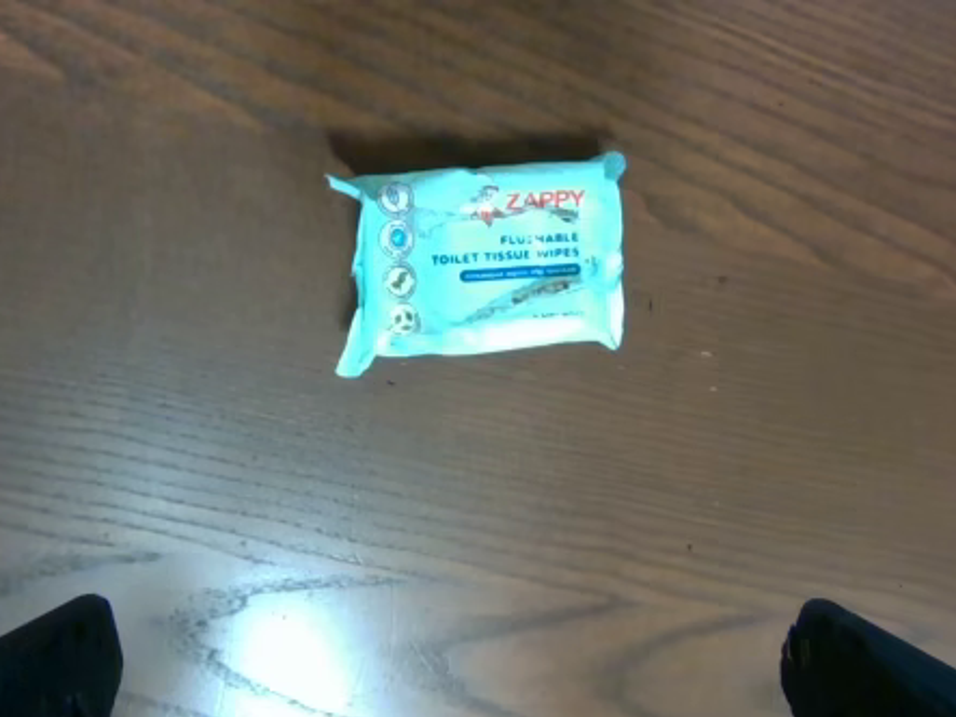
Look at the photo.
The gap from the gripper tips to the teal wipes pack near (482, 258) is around 7.8 in.
